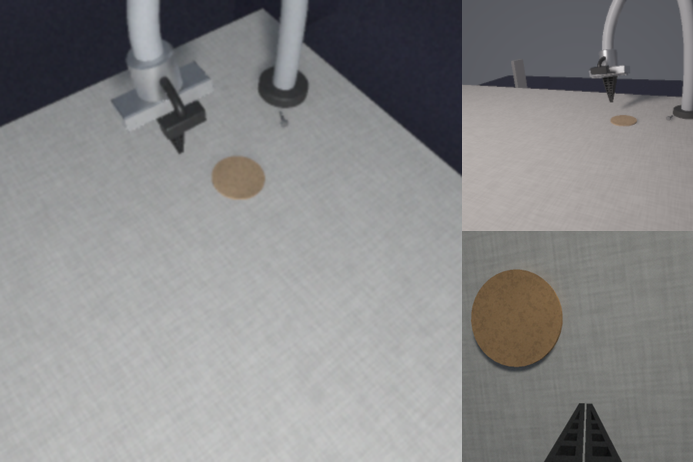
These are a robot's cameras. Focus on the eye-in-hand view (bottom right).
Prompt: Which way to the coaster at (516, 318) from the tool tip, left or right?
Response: That's left.

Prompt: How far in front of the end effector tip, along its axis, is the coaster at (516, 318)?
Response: Close to 5.4 cm.

